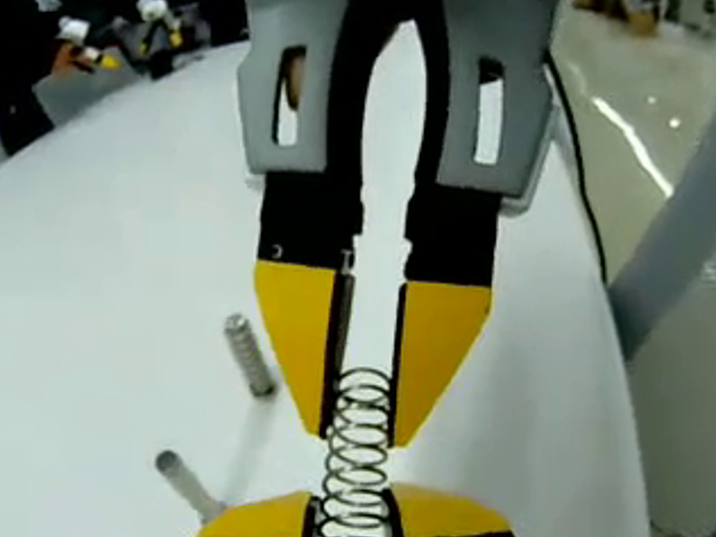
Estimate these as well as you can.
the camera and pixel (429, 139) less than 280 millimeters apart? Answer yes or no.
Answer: yes
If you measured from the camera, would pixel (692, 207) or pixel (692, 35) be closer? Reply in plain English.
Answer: Comparing pixel (692, 207) with pixel (692, 35), the nearer to the camera is pixel (692, 207).
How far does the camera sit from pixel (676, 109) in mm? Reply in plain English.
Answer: The depth of pixel (676, 109) is 2552 millimeters.
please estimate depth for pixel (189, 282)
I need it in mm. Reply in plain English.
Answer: Seen from the camera, pixel (189, 282) lies at a depth of 385 millimeters.
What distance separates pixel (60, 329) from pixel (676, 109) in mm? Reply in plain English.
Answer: The estimated distance from pixel (676, 109) to pixel (60, 329) is 3418 millimeters.
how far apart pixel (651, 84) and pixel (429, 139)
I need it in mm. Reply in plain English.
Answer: The vector from pixel (651, 84) to pixel (429, 139) has a length of 3853 millimeters.
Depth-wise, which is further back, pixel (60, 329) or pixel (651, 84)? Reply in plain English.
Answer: Checking pixel (60, 329) against pixel (651, 84), the farther from the camera turns out to be pixel (651, 84).
